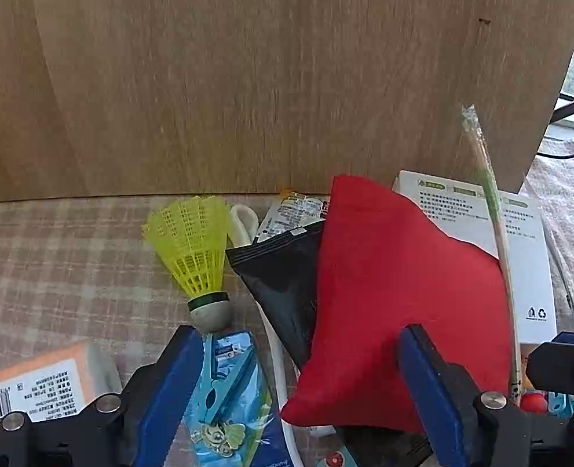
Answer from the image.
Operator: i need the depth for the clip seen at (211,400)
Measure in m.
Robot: Roughly 0.183 m.
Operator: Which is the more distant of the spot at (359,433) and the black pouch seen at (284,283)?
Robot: The black pouch seen at (284,283), I'd say.
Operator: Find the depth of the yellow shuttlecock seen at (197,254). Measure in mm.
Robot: I'd estimate 210 mm.
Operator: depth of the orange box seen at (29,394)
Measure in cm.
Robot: Around 15.0 cm.
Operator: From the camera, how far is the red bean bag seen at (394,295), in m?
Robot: It's about 0.127 m away.
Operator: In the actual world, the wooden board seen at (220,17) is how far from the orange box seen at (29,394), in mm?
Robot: Best guess: 246 mm.
